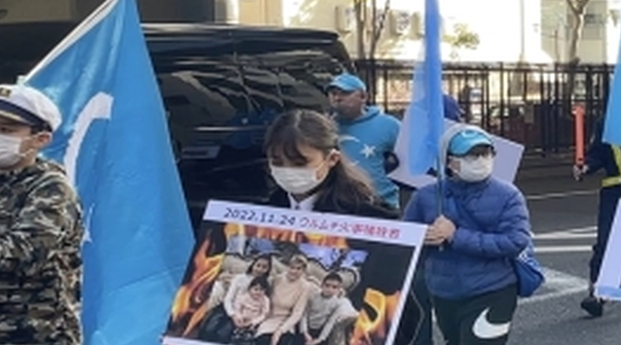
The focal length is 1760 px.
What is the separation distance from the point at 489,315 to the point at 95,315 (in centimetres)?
193

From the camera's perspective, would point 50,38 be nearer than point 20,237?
No

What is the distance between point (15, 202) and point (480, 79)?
94.9 ft

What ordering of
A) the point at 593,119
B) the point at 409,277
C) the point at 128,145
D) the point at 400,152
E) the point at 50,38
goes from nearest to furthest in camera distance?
the point at 409,277 → the point at 128,145 → the point at 400,152 → the point at 50,38 → the point at 593,119

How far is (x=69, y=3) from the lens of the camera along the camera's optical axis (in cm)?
2277

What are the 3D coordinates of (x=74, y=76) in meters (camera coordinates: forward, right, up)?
(6.60, -0.87, 0.35)

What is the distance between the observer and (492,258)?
7.49 m

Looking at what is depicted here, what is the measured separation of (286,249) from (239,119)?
9441 mm

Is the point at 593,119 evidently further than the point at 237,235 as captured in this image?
Yes

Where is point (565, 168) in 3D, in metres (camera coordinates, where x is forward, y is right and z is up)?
(33.16, 4.82, 0.07)

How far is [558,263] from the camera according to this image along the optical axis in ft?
50.3

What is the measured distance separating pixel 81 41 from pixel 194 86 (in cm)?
803

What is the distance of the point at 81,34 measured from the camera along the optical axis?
6.56 metres

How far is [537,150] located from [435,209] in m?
27.9

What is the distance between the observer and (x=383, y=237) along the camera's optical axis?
533 centimetres

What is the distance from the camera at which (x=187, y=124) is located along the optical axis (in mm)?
14498

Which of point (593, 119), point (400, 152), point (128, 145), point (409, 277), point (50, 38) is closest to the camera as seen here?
point (409, 277)

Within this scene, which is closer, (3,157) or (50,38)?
(3,157)

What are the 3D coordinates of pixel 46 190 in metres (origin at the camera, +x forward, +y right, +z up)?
(5.70, -0.84, -0.06)

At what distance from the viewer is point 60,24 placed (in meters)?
15.5

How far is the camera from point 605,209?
458 inches

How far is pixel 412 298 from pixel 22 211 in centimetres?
126

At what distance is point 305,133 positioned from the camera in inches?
216
